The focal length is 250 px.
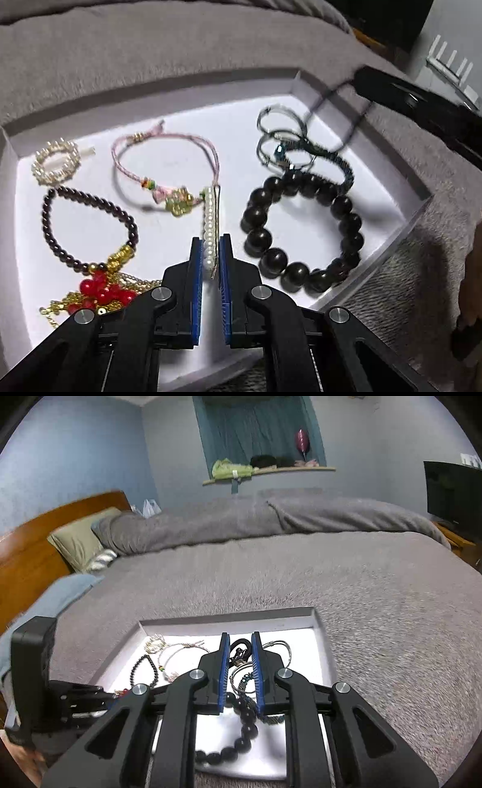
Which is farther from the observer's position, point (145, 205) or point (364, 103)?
point (364, 103)

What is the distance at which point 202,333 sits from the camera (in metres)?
0.113

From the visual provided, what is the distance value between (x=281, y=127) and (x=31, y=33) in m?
0.482

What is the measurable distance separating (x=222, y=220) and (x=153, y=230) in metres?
0.042

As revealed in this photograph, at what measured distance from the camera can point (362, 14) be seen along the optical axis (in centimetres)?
111.6

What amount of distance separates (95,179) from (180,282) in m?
0.107

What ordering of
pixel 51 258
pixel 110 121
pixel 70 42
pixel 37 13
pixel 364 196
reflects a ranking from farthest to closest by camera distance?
pixel 37 13, pixel 70 42, pixel 364 196, pixel 110 121, pixel 51 258

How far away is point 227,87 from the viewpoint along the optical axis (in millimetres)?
217

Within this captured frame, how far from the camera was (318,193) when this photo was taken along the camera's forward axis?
181mm

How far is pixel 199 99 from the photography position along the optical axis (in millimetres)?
209

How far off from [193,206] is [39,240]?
10.2 centimetres

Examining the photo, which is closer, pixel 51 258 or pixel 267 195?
pixel 51 258

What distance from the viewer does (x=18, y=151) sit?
0.135 meters

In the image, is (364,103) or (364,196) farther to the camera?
(364,103)

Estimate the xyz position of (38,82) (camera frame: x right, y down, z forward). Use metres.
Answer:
(-0.227, -0.128, 0.195)

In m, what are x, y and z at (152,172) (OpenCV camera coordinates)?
(-0.060, -0.016, 0.165)

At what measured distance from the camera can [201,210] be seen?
0.513ft

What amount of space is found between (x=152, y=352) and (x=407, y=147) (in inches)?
13.75

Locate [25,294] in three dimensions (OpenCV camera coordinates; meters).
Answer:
(-0.116, 0.057, 0.092)

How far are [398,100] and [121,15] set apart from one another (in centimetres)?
51.1

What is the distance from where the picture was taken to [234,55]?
31.7 centimetres

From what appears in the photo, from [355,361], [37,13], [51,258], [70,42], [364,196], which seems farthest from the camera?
[37,13]

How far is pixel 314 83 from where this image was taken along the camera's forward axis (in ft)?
0.792
